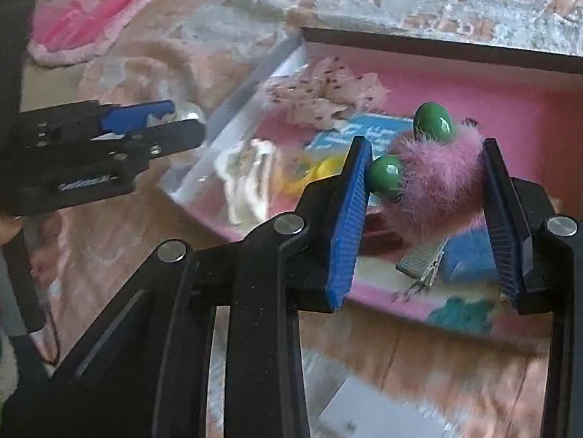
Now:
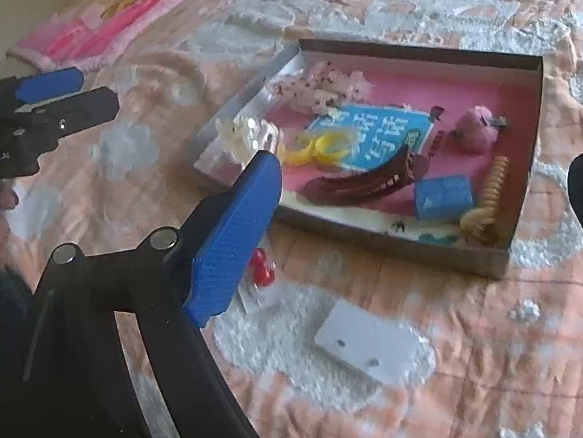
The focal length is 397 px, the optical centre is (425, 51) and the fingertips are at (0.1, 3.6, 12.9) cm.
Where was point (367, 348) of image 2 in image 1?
[382, 433]
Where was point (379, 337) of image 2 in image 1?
[397, 421]
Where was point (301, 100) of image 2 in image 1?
[299, 114]
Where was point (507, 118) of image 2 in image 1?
[555, 137]
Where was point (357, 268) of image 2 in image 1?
[371, 335]
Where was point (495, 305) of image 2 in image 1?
[536, 387]
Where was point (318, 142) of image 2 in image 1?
[322, 168]
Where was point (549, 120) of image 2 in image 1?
out of view
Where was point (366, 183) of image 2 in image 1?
[382, 228]
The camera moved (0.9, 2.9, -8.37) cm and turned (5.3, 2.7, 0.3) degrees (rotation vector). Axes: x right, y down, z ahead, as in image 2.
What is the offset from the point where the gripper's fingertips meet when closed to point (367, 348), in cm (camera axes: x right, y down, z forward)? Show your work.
In image 1: (382, 433)
Lens distortion: too large to triangulate
Depth ≈ 20.2 cm
Right of the camera ≈ -3.8 cm
Down from the camera ≈ 19.3 cm
From the fingertips = (right, down, depth) - fingertips = (-3.8, 19.3, 20.2) - (0.1, 3.6, 12.9) = (-3.9, 15.7, 7.3) cm
Between the fingers? no
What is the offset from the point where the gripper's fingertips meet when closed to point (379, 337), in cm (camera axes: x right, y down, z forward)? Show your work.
In image 1: (397, 421)
Lens distortion: too large to triangulate
Depth ≈ 20.9 cm
Right of the camera ≈ -3.0 cm
Down from the camera ≈ 18.7 cm
From the fingertips = (right, down, depth) - fingertips = (-3.0, 18.7, 20.9) - (0.1, 3.6, 12.9) = (-3.1, 15.1, 8.0) cm
Between the fingers? no
